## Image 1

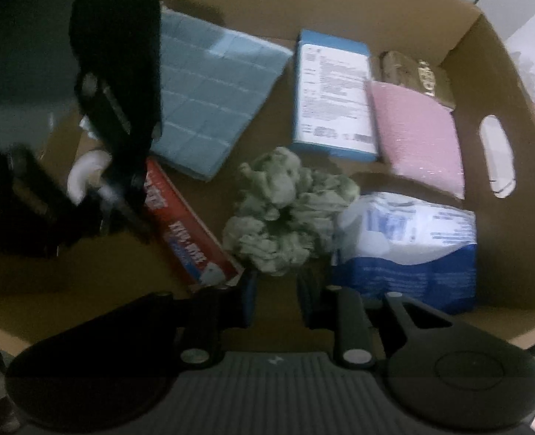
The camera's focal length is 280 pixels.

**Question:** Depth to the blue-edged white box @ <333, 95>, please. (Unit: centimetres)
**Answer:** Looks like 20.4 centimeters.

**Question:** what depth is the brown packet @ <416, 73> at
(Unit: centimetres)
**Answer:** Maybe 22.3 centimeters.

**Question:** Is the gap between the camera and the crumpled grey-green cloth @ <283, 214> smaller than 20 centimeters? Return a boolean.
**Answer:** true

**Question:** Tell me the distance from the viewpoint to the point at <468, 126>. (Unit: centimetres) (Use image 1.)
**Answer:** About 21.1 centimeters.

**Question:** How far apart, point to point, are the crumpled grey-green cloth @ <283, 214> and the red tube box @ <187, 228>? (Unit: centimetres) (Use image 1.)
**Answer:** Estimated: 6.1 centimeters.

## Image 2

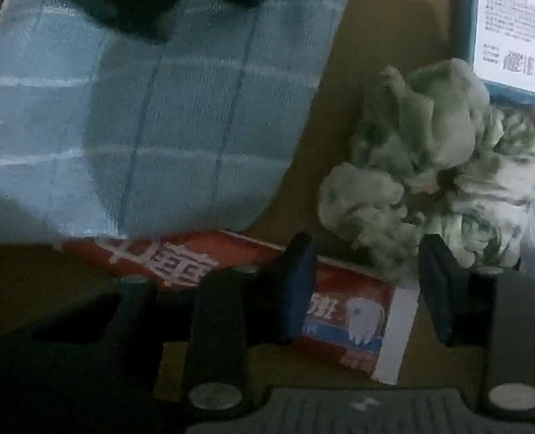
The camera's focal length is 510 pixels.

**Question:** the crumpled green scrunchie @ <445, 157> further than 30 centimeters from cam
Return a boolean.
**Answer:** false

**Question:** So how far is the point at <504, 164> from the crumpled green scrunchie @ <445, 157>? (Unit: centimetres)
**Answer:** About 2.4 centimeters apart.

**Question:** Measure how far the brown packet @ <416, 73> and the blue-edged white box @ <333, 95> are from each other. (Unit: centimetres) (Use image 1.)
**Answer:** About 11.2 centimeters.

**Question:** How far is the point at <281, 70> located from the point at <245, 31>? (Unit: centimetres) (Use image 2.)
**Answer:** Straight line: 2.0 centimeters.

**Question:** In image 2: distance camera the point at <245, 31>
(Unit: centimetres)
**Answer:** Roughly 17.4 centimeters from the viewpoint.

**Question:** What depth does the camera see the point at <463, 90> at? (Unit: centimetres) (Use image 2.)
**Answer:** Close to 15.7 centimeters.

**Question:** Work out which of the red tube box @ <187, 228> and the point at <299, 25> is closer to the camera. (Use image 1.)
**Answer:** The red tube box @ <187, 228> sits closer.

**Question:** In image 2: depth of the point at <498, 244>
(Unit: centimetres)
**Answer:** The camera is 16.5 centimeters from the point at <498, 244>.

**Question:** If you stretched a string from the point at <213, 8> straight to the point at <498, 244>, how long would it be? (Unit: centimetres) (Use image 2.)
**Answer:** My estimate is 13.5 centimeters.

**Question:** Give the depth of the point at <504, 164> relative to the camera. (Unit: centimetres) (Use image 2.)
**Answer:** Around 16.1 centimeters.

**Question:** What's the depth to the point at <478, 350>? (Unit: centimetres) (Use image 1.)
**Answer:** The point at <478, 350> sits about 4.8 centimeters away.

